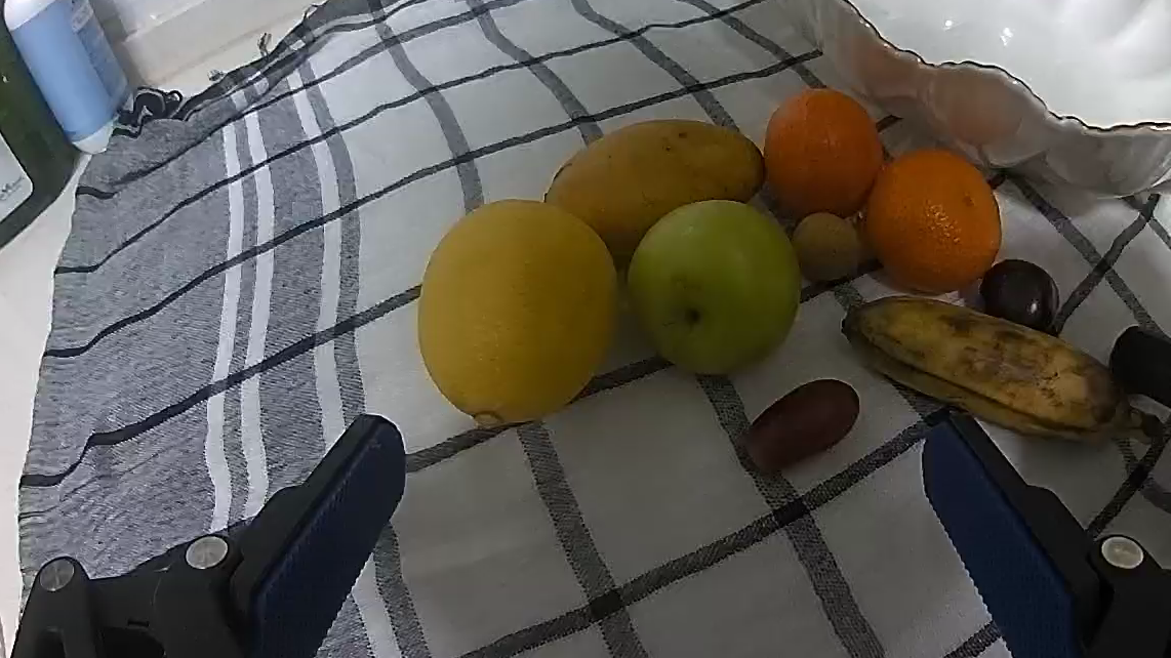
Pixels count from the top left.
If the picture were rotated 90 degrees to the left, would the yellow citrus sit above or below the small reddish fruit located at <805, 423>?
below
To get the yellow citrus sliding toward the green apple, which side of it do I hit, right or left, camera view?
left
